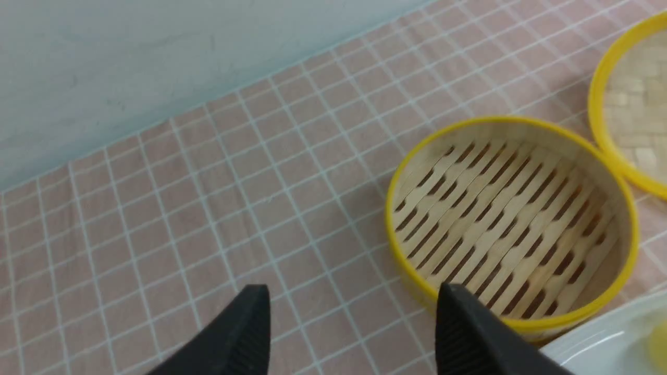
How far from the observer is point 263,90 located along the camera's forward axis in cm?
63.2

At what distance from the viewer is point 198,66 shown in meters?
0.58

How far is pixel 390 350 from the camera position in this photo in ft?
1.47

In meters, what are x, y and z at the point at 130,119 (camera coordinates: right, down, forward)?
(-0.264, -0.094, 0.604)

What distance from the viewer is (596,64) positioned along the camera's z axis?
56.1 cm

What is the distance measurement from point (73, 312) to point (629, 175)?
2.003ft

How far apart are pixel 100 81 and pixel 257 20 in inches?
7.60

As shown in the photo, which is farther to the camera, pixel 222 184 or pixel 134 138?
pixel 134 138

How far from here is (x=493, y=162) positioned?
48.9cm

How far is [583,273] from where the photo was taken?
1.381ft

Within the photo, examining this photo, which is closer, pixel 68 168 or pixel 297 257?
pixel 297 257

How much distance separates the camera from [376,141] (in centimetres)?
56.2

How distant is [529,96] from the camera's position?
557 millimetres

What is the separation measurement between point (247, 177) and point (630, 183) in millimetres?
418

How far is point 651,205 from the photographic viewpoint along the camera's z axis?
0.47 m

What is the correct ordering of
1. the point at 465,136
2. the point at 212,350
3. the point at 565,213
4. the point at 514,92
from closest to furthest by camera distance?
the point at 212,350 → the point at 565,213 → the point at 465,136 → the point at 514,92

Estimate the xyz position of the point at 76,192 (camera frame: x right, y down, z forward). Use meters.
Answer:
(-0.333, -0.001, 0.606)

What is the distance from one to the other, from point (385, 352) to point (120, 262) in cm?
32.0

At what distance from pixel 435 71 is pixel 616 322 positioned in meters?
0.35

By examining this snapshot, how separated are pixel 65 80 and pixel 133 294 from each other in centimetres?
24.8

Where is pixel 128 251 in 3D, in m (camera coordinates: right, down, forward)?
(-0.242, 0.068, 0.552)

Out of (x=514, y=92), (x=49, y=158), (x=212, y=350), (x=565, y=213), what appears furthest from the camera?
(x=49, y=158)

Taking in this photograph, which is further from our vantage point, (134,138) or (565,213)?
(134,138)
